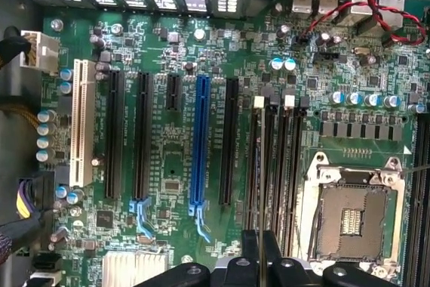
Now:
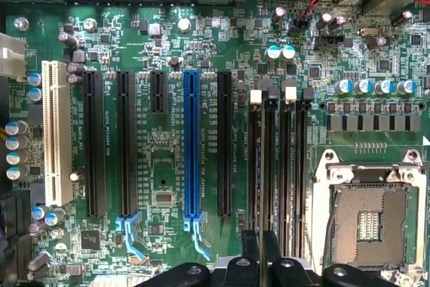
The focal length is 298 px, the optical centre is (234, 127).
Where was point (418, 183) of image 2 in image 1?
[397, 187]
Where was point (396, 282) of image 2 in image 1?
[373, 273]
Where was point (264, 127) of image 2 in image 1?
[264, 129]
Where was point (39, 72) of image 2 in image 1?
[70, 69]
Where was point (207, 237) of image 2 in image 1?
[208, 223]
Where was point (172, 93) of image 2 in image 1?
[185, 94]
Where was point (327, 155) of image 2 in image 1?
[318, 157]
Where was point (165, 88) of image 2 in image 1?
[179, 89]
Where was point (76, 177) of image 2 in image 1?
[97, 163]
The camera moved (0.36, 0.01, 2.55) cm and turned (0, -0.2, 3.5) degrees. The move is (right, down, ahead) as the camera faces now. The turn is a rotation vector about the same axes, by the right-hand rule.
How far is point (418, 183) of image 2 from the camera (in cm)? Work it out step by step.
In image 1: (397, 187)
Lens distortion: small
Without the rotation = (397, 187) rotated by (0, 0.2, -3.5) degrees = (402, 177)
Shift in x = 402 - 418 = -16 px
Pixels from centre = 402 - 234 = 168 px
Depth = (focal length · move right - pixels from centre · move ahead) / shift = (298 · 0.36 - 168 · 2.55) / (-16) = (107.28 - 428.4) / (-16) = -321.12 / (-16) = 20.1 cm
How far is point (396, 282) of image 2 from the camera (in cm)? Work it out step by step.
In image 1: (373, 273)
Lens distortion: small
Without the rotation = (373, 273) rotated by (0, 0.2, -3.5) degrees = (383, 264)
Shift in y = 264 - 282 = -18 px
Pixels from centre = 264 - 127 = 137 px
Depth = (focal length · move down - pixels from centre · move ahead) / shift = (298 · 0.01 - 137 · 2.55) / (-18) = (2.98 - 349.35) / (-18) = -346.37 / (-18) = 19.2 cm
